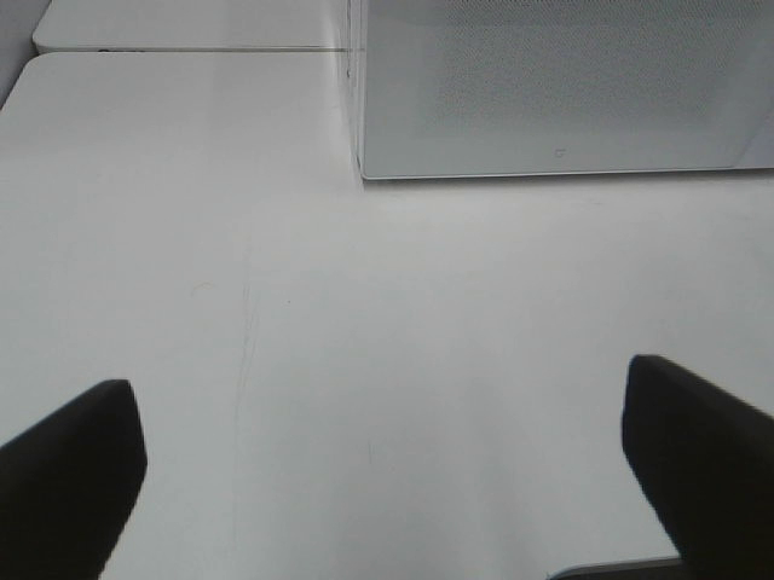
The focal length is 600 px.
the microwave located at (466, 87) distance from viewpoint: 45.9 centimetres
gripper line to the microwave, vertical (wrist cam): 3.6 centimetres up
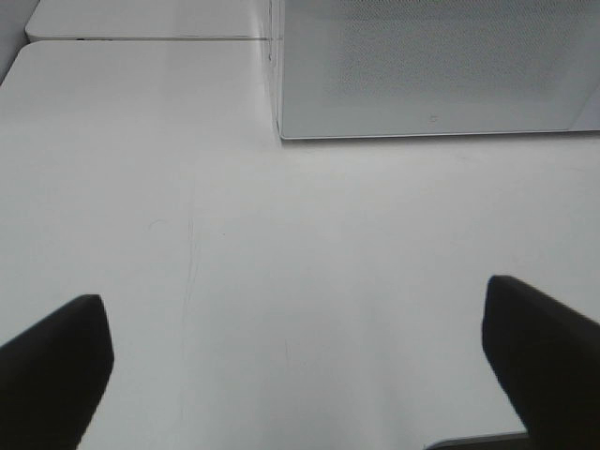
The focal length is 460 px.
the microwave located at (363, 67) distance from viewpoint: 45.9 centimetres
gripper line to the microwave, vertical (wrist cam): 3.6 centimetres up
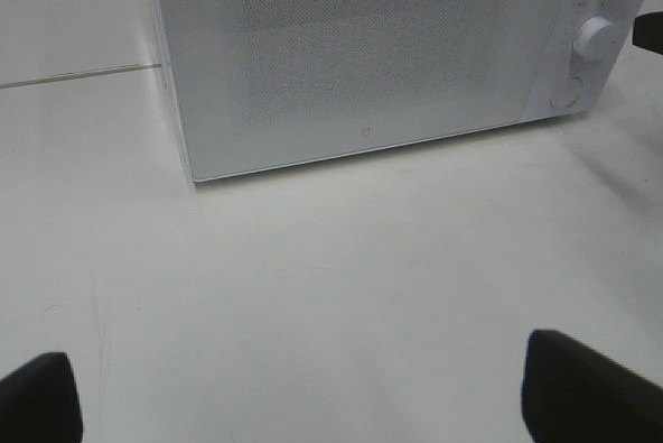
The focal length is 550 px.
the microwave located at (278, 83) distance from viewpoint: 45.4 centimetres
gripper line to the microwave, vertical (wrist cam): 3.5 centimetres up
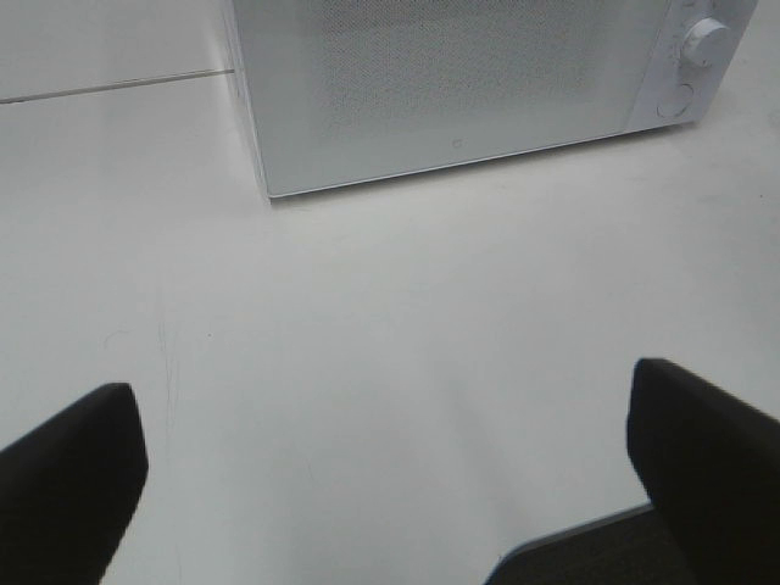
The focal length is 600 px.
the microwave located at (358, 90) distance from viewpoint: 45.3 centimetres
gripper line to the microwave, vertical (wrist cam): 3.5 centimetres up
